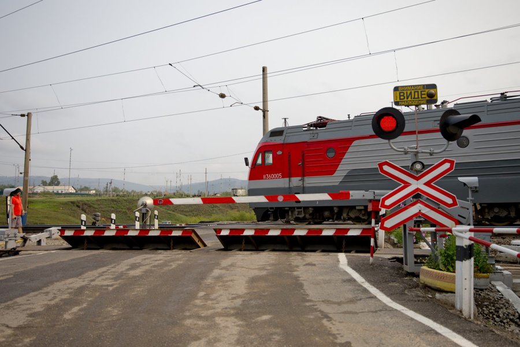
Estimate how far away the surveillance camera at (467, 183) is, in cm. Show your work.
Endpoints: (457, 180), (478, 180)
Physical size ≈ 33.5 cm
Apparent size = 478 − 457 = 21 px
Focal length ≈ 430 px
Depth = focal length × physical size ÷ apparent size = 430 × 33.5 ÷ 21 = 686.0 cm
